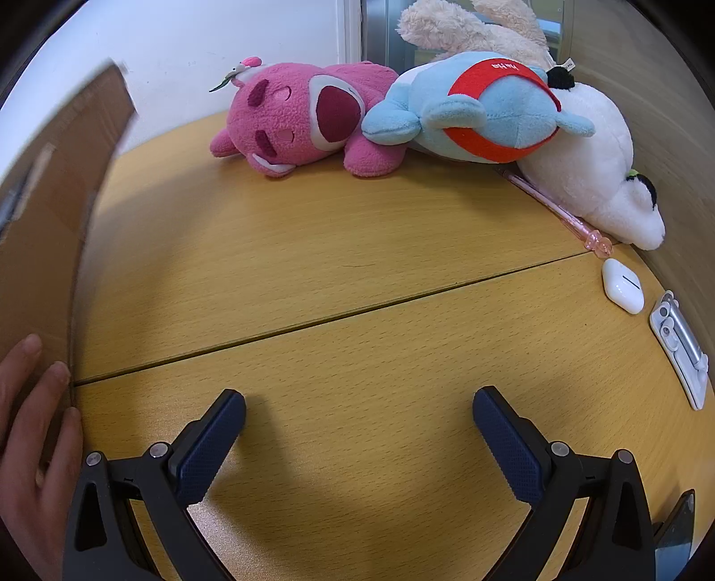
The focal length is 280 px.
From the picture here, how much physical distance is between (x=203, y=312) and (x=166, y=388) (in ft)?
0.16

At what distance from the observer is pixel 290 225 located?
0.609 feet

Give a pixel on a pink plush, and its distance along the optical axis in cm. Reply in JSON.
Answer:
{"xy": [294, 120], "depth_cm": 17.9}

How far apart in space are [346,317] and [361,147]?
0.16 metres

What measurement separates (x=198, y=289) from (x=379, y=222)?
129mm

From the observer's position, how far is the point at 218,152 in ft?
0.82

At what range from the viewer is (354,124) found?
202 millimetres

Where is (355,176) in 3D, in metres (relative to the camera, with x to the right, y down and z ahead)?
(-0.002, -0.121, 0.227)

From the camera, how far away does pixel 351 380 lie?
0.12 m

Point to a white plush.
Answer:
(599, 174)

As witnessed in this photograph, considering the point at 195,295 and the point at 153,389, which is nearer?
the point at 153,389

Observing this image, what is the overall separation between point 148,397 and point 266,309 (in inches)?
3.34

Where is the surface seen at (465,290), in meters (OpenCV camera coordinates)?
(0.062, -0.012, 0.148)

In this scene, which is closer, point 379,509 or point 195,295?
point 379,509

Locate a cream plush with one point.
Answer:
(473, 27)

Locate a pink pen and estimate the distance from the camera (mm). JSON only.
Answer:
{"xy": [558, 209], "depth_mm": 195}

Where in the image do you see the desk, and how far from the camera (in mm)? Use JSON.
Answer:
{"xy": [357, 277], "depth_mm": 154}

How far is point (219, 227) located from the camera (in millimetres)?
189

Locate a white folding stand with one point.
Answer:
(681, 349)

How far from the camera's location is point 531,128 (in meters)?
0.12

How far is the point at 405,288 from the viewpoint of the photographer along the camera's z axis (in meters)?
0.15

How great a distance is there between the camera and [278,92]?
0.545ft

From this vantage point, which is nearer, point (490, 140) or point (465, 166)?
point (490, 140)
